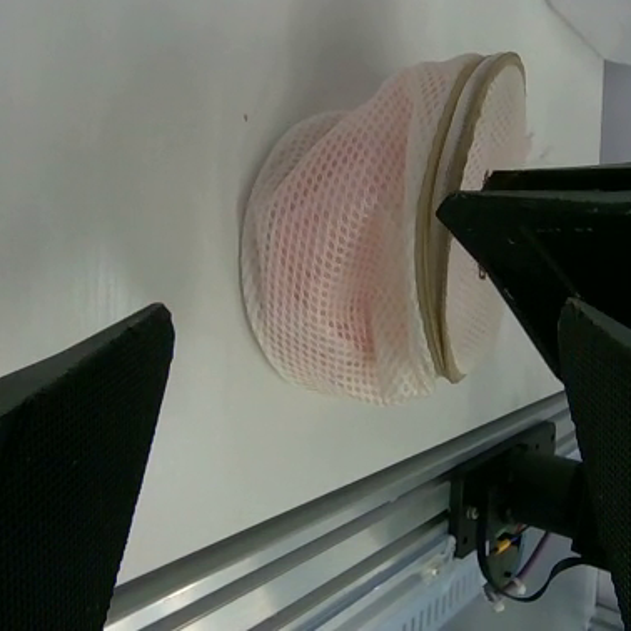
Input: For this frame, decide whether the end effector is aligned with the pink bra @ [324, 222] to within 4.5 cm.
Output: no
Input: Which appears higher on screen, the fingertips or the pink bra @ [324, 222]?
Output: The pink bra @ [324, 222] is higher in the photo.
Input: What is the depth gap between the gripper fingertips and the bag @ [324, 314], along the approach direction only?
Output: The bag @ [324, 314] is 0.078 m ahead.
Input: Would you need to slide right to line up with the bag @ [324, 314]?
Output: no
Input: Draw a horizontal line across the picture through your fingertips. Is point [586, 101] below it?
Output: No.
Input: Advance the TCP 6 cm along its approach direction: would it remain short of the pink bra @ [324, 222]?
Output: yes
